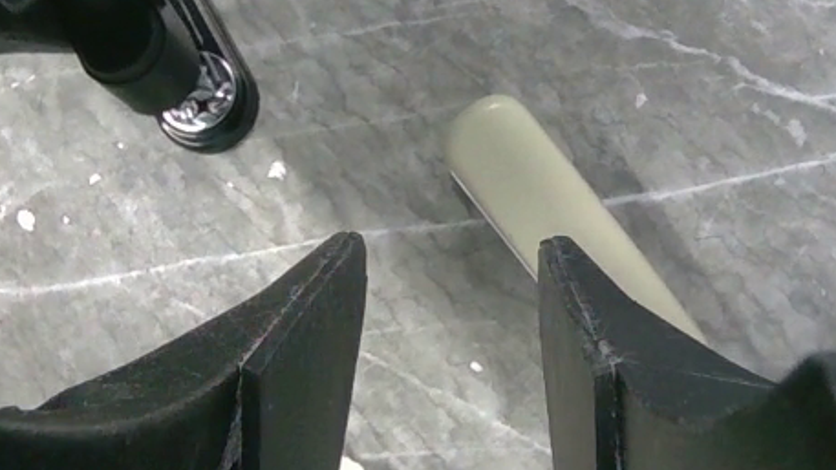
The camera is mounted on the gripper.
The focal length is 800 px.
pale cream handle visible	Y
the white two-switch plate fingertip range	No white two-switch plate visible
